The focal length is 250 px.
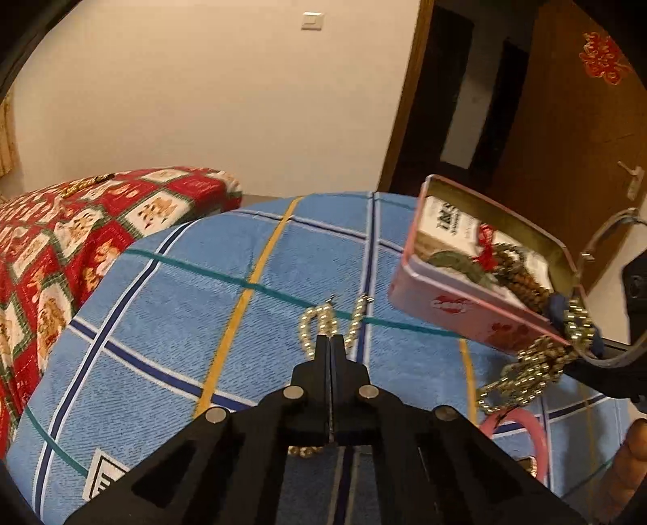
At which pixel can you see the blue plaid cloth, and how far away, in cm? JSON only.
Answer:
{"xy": [182, 306], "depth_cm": 13.6}

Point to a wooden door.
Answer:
(566,133)

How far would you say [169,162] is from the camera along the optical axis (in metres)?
1.052

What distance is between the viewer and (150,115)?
83.2cm

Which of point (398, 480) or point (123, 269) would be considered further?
point (123, 269)

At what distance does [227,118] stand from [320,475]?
1277 millimetres

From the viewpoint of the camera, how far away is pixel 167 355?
0.373 feet

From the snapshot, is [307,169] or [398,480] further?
[307,169]

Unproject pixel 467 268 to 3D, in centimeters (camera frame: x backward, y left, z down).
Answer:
(-19.5, -12.5, -0.8)

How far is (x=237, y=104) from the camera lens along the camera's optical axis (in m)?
0.883

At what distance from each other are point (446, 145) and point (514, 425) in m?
3.059

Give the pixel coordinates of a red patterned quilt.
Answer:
(60, 242)

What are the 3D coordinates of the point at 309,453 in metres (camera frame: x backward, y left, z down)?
(-0.100, 0.008, 0.086)

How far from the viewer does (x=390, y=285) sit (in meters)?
0.178

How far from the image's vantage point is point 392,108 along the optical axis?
0.908m

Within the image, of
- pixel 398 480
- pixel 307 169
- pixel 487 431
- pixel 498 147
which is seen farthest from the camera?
pixel 498 147

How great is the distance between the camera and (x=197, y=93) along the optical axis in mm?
808

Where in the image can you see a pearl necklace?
(313, 323)

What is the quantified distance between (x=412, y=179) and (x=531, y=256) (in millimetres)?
2136

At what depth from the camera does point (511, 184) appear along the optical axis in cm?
109.4

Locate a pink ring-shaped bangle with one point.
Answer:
[534,433]

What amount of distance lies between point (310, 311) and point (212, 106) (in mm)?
1216
